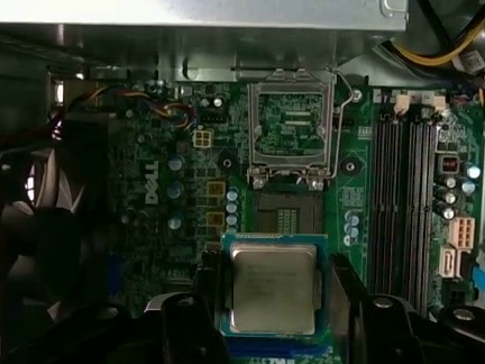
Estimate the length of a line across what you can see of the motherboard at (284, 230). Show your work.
True size ≈ 21.5 cm
Edges: (117, 226), (475, 235)
Size in pixels = sqrt((475 - 117)^2 + (235 - 226)^2) = 358 px
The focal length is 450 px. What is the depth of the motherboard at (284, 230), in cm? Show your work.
Distance from the camera = focal length * true size / size in pixels = 450 * 21.5 / 358 = 27.0 cm
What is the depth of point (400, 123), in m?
0.26
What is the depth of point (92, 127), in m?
0.23
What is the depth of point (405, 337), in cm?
9.1
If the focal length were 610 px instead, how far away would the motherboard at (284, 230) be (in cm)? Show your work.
Distance from the camera = focal length * true size / size in pixels = 610 * 21.5 / 358 = 36.6 cm
